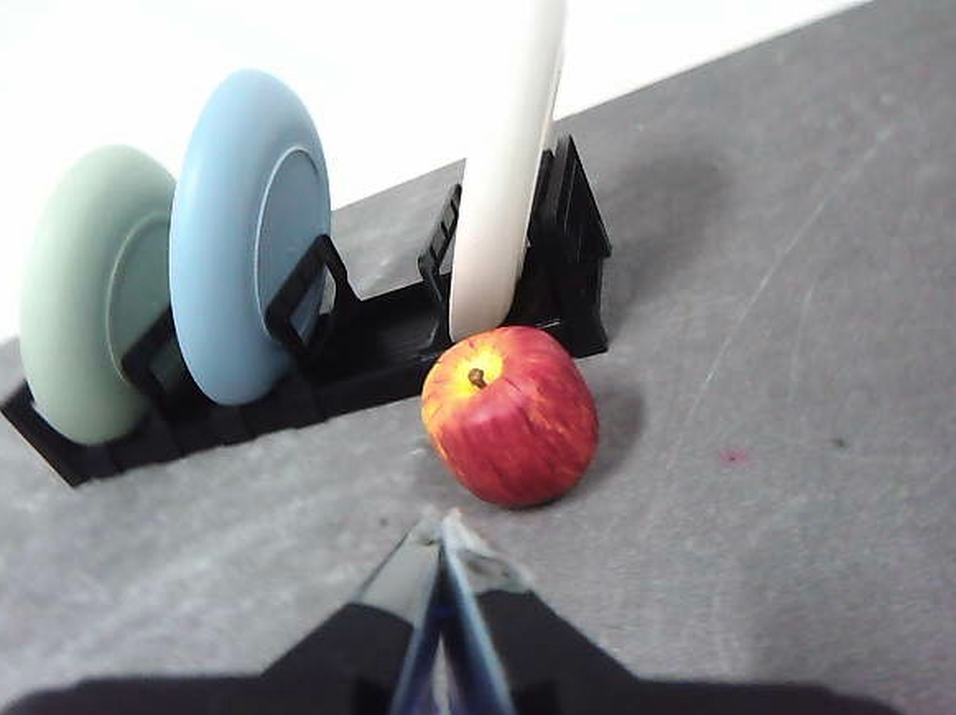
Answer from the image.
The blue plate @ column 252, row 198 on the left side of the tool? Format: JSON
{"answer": true}
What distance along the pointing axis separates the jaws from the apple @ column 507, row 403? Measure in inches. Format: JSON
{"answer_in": 5.8}
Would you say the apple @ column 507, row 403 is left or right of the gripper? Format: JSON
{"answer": "right"}
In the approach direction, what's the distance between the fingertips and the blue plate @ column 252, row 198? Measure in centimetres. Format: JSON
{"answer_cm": 28.1}
